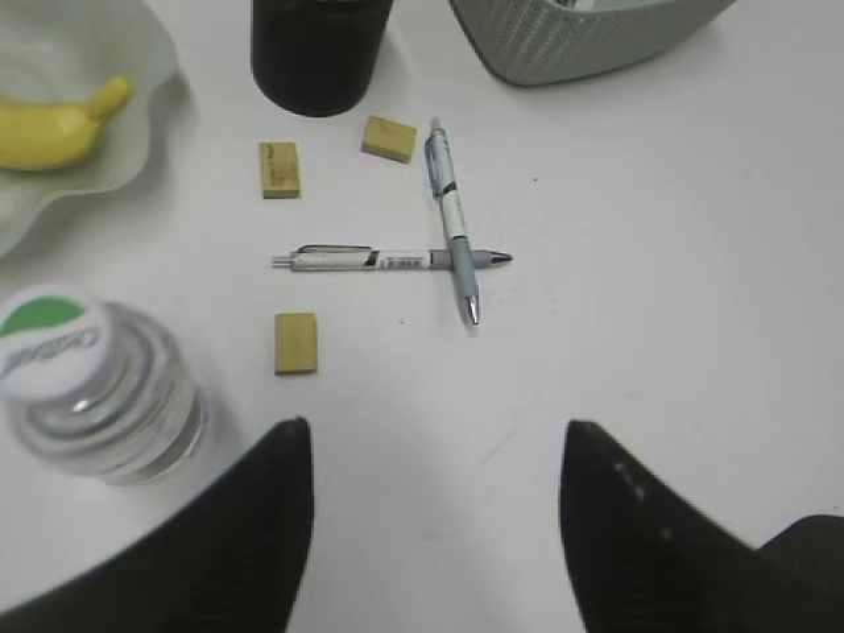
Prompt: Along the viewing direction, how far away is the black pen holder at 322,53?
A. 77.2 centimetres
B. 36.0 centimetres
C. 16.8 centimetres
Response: B. 36.0 centimetres

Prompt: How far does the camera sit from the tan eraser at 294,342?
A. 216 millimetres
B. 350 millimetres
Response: B. 350 millimetres

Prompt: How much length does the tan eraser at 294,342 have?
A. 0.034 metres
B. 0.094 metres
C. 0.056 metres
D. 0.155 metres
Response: A. 0.034 metres

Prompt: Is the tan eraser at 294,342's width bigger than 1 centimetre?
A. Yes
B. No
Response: A. Yes

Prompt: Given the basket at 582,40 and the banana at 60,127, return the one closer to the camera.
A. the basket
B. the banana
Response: B. the banana

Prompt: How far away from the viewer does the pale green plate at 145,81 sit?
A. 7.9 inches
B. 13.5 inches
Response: B. 13.5 inches

